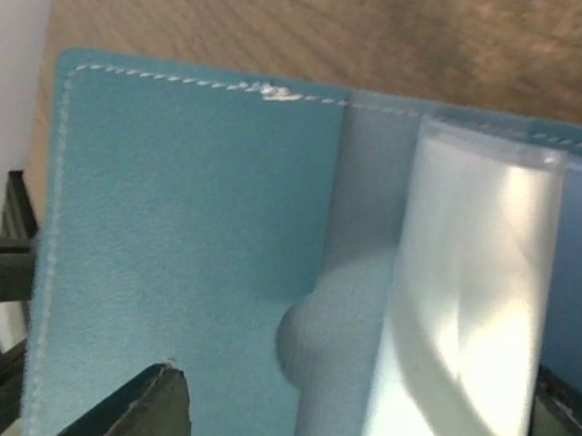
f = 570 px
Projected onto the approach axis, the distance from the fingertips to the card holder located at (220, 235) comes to 24 mm.
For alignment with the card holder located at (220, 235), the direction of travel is left.
